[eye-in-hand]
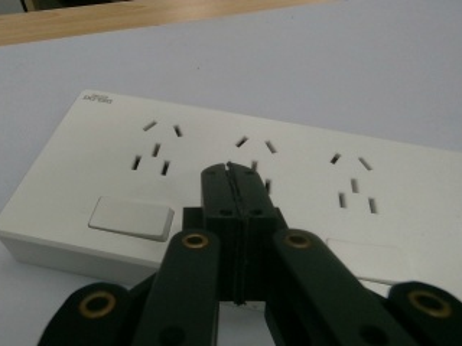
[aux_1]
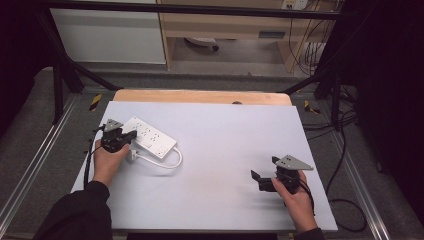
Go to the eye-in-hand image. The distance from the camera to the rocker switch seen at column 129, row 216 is 117 mm.
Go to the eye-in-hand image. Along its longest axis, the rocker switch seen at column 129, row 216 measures 30 mm.
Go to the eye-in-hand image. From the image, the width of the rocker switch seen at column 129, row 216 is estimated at 13 mm.
